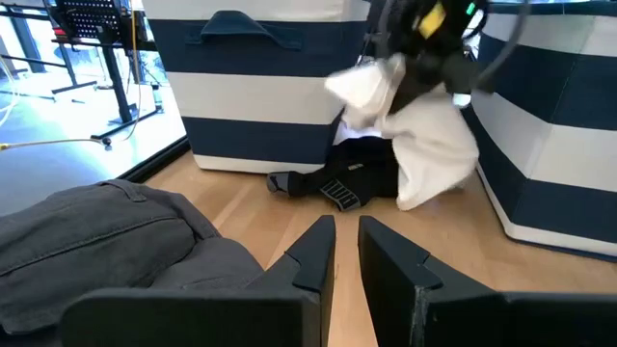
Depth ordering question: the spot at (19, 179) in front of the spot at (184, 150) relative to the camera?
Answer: no
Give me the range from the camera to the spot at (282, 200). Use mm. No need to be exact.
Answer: 456 mm
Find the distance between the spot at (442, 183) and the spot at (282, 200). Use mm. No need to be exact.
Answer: 222 mm
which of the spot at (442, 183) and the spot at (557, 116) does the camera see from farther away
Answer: the spot at (442, 183)
